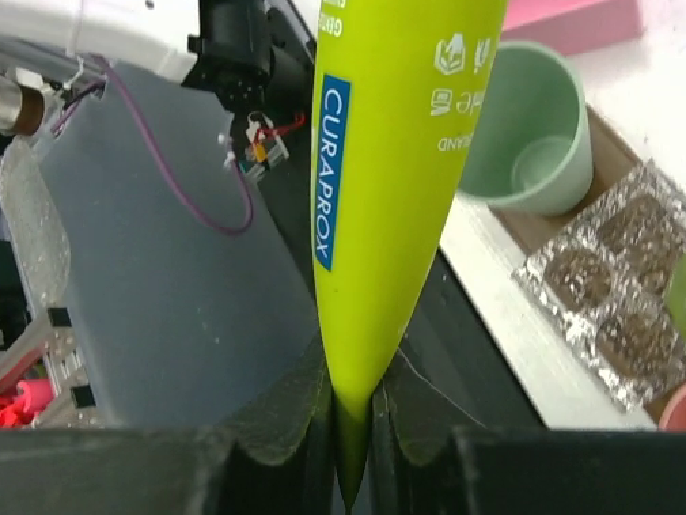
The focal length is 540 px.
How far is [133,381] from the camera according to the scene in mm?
672

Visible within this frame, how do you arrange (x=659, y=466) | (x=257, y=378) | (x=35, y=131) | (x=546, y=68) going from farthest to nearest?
(x=35, y=131)
(x=257, y=378)
(x=546, y=68)
(x=659, y=466)

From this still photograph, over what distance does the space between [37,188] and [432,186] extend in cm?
88.7

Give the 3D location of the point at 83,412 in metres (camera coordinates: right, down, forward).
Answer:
(-0.336, 0.201, 0.698)

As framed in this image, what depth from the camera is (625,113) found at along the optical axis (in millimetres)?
387

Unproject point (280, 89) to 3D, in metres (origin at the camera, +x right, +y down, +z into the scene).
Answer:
(-0.057, -0.156, 0.501)

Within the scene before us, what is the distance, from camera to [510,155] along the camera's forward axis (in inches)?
15.48

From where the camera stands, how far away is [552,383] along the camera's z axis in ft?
1.312

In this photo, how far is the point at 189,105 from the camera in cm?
65.3

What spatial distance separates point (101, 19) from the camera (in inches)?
14.99

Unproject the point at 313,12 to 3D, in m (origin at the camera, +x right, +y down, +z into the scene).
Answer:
(-0.031, -0.255, 0.561)

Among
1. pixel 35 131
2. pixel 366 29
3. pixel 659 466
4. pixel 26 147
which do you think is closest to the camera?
pixel 659 466

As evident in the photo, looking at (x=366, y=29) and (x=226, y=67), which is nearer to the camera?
(x=366, y=29)

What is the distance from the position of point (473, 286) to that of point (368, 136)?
0.378 m

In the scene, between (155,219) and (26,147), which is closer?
(155,219)

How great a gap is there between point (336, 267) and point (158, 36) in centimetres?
37.5

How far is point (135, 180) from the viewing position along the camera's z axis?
2.296 ft

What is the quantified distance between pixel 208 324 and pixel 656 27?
19.85 inches

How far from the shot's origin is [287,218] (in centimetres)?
55.4

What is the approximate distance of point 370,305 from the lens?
0.305 feet

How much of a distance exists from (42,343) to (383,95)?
2.671ft

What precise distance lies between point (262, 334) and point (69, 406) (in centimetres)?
32.5

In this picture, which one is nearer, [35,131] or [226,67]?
[226,67]
